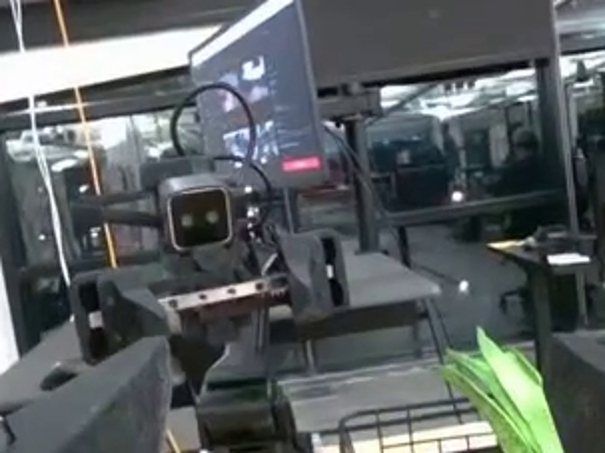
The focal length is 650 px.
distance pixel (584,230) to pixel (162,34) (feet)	7.2
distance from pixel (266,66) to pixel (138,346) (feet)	3.6
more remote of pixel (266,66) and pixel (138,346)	pixel (266,66)
